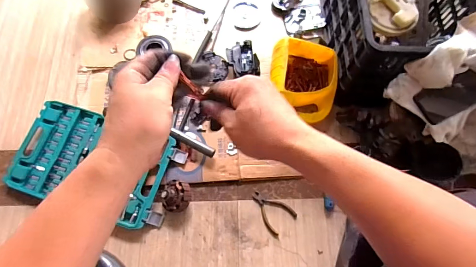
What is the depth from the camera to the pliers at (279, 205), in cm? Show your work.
Edge pixels: (255, 190), (277, 237)
Real size parallel to the image plane ≈ 13.4 cm
Apparent size = √((277 - 255)² + (237 - 190)²) = 52 px
Focal length ≈ 310 px
Distance from the camera = focal length · real size / apparent size = 310 · 13.4 / 52 = 79.9 cm
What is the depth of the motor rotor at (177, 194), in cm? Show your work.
Edge pixels: (175, 180), (175, 212)
Real size parallel to the image plane ≈ 8.2 cm
Apparent size = 212 - 180 = 32 px
Distance from the camera = focal length · real size / apparent size = 310 · 8.2 / 32 = 79.4 cm
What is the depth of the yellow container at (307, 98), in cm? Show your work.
Edge pixels: (306, 40), (307, 122)
Real size parallel to the image plane ≈ 22.9 cm
Apparent size = √((307 - 306)² + (122 - 40)²) = 82 px
Distance from the camera = focal length · real size / apparent size = 310 · 22.9 / 82 = 86.6 cm
